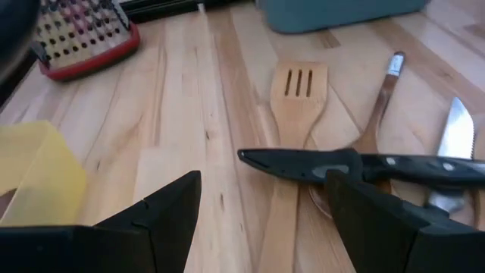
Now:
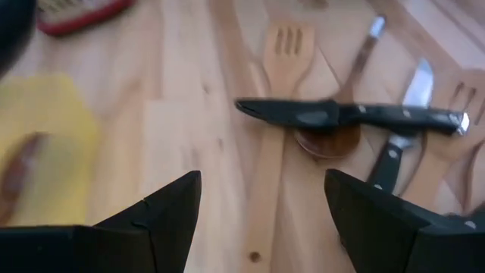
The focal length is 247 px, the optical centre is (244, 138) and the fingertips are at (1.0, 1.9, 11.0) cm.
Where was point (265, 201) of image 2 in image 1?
out of view
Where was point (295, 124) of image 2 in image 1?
[311, 179]
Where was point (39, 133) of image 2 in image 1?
[19, 186]
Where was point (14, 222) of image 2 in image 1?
out of view
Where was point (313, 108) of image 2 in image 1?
[330, 159]
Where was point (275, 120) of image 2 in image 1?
[286, 173]
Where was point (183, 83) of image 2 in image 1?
[183, 129]
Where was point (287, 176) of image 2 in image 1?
[302, 244]
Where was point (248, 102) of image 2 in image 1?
[254, 152]
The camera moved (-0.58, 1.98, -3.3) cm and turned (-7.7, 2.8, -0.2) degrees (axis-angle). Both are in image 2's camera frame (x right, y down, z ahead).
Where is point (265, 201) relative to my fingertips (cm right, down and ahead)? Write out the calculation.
In image 1: out of view, so can't triangulate
Estimated depth ≈ 21.4 cm
Right of the camera = (x - centre x) × depth / focal length = (265 - 244) × 21.4 / 247 = 1.8 cm
Down from the camera = (y - centre y) × depth / focal length = (201 - 138) × 21.4 / 247 = 5.5 cm
Offset = (right, down, depth) - fingertips = (1.8, 5.5, 21.4) - (1.0, 1.9, 11.0) = (0.8, 3.6, 10.4) cm
Between the fingers? no
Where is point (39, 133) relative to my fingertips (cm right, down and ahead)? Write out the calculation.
In image 1: (19, 186)
Lens distortion: small
Corrected for the turn = (19, 186) rotated by (7.7, -2.8, 0.2) degrees = (0, 153)
Shift in x = 0 - 39 = -39 px
Pixels from centre = 0 - 244 = -244 px
Depth = (focal length × move right - pixels from centre × move ahead) / shift = (247 × (-0.58) - (-244) × (-3.3)) / (-39) = (-143.26 - 805.2) / (-39) = -948.46 / (-39) = 24.3 cm
Right of the camera ≈ -20.5 cm
Down from the camera ≈ -0.5 cm
Offset = (right, down, depth) - fingertips = (-20.5, -0.5, 24.3) - (1.0, 1.9, 11.0) = (-21.5, -2.4, 13.3) cm
Between the fingers? no
